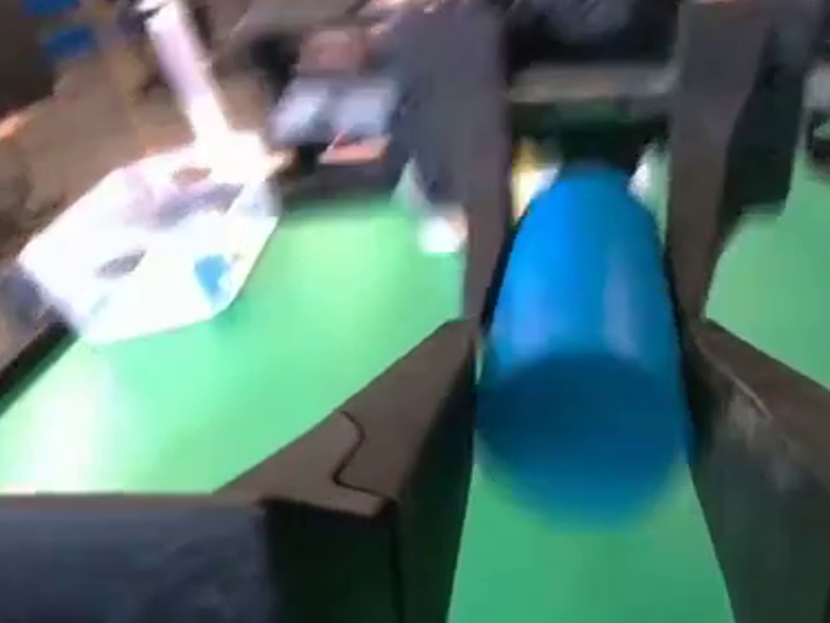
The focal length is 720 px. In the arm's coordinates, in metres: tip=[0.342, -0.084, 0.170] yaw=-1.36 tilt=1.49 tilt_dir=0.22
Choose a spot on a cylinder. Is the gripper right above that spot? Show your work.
Cylinder: at (566, 336)
Spot straight below the gripper: (582, 357)
Error right in the image ≈ 0.000 m
Error up in the image ≈ -0.016 m (as if seen from straight overhead; perspective puts the point's pixel above the landing spot)
Image right, in the arm's axes = (cos(yaw), sin(yaw)) = (cos(-1.36), sin(-1.36)) = (0.209, -0.978)
Image up, in the arm's axes = (-sin(yaw), cos(yaw)) = (0.978, 0.209)
Move = error right · image right + error up · image up = 0.000 · (0.209, -0.978) + (-0.016) · (0.978, 0.209) = (-0.016, -0.003) m
Target = tip + move = (0.342, -0.084) + (-0.016, -0.003) = (0.326, -0.087) m
Distance to move = √((-0.016)² + (-0.003)²) = 0.016 m
Lined up (within 0.02 m)? 0.016 < 0.02, so yes
